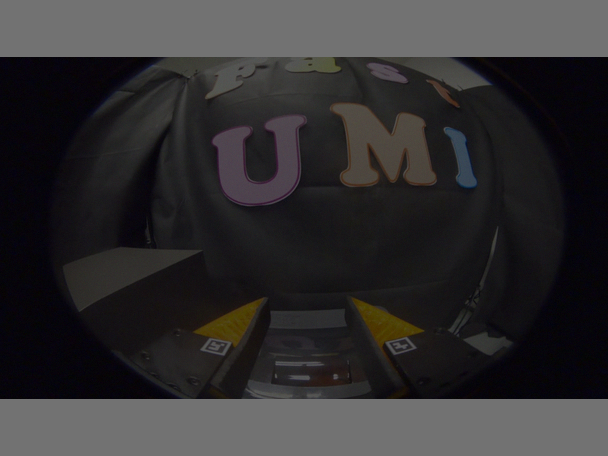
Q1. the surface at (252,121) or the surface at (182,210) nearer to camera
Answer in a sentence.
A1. In the depth comparison of the surface at (252,121) and the surface at (182,210), the closer one is the surface at (252,121).

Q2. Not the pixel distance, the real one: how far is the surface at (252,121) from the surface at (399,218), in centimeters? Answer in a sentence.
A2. As the crow flies, the surface at (252,121) to the surface at (399,218) is 55.1 centimetres.

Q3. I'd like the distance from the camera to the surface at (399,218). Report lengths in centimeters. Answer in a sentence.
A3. In this image, the depth of the surface at (399,218) is roughly 45.3 centimetres.

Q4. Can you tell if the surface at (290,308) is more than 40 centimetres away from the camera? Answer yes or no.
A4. yes

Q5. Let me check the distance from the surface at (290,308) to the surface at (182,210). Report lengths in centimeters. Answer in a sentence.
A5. Measured point to point, the surface at (290,308) and the surface at (182,210) are 54.5 centimetres apart.

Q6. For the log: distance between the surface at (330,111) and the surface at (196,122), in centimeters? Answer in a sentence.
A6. The surface at (330,111) and the surface at (196,122) are 49.0 centimetres apart.

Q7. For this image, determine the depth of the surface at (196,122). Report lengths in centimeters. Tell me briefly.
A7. The surface at (196,122) sits 44.4 centimetres from the camera.

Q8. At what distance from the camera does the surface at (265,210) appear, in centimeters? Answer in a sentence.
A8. Relative to the camera, the surface at (265,210) sits at a depth of 49.1 centimetres.

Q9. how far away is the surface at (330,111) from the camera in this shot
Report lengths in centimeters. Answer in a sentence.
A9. The z-distance from the camera to the surface at (330,111) is 38.7 centimetres.

